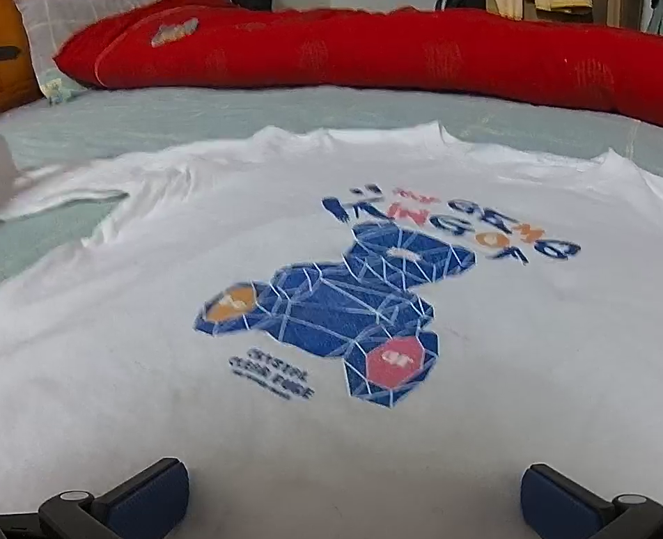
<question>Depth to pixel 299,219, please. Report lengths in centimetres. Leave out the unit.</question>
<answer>28.2</answer>
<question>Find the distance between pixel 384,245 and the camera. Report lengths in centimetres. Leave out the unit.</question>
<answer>25.1</answer>
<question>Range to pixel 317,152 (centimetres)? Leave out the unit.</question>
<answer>40.0</answer>
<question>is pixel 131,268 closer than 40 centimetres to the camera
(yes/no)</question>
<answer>Yes.</answer>
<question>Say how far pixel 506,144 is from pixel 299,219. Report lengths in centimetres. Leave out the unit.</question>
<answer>24.2</answer>
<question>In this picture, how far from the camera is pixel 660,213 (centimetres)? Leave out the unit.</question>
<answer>28.4</answer>
